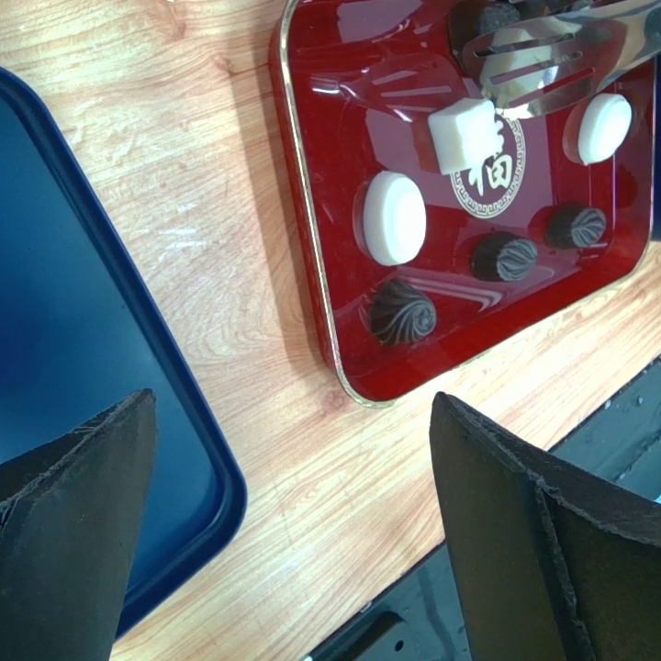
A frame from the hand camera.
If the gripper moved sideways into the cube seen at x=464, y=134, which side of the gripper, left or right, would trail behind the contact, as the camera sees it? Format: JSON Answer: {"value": "left"}
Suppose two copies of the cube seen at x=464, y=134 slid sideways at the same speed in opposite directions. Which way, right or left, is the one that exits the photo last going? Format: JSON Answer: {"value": "left"}
